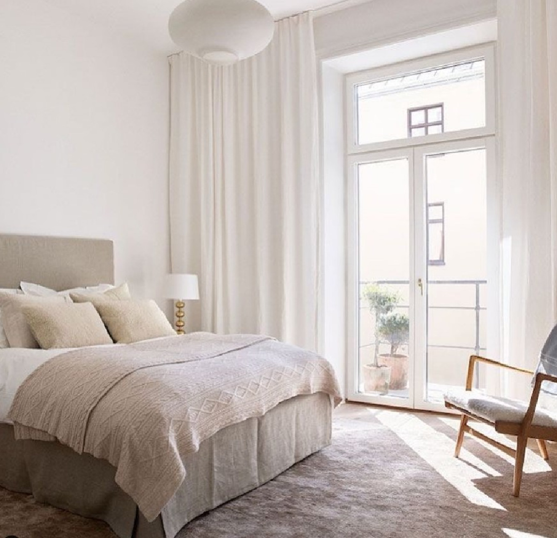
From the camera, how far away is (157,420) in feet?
7.27

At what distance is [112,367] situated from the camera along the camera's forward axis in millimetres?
2531

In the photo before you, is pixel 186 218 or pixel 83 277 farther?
pixel 186 218

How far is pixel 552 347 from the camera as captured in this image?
118 inches

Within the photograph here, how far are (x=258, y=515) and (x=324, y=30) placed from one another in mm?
3736

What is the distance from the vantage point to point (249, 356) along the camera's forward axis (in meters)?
3.03

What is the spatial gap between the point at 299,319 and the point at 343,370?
0.66 meters

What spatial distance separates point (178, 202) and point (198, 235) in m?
0.37

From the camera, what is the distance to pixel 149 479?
2.15 metres

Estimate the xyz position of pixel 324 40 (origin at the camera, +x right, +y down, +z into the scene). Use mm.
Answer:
(373, -1866, 4641)

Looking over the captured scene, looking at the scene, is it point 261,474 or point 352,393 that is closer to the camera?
point 261,474

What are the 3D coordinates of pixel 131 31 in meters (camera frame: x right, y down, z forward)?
(-1.26, -2.03, 4.86)

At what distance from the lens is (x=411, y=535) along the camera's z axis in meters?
2.31

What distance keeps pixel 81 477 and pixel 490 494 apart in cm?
191

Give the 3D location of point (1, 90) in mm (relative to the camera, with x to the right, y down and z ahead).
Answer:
(-1933, -1244, 3963)

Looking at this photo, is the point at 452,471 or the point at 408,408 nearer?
the point at 452,471

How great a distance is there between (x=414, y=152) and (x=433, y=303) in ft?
4.04

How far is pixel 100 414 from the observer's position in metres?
2.33

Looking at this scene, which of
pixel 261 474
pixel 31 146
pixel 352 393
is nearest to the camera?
pixel 261 474

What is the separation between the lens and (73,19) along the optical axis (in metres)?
4.49

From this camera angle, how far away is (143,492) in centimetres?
214

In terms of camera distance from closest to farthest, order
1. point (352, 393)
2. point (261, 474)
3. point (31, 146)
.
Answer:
1. point (261, 474)
2. point (31, 146)
3. point (352, 393)

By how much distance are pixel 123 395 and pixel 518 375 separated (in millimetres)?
2647
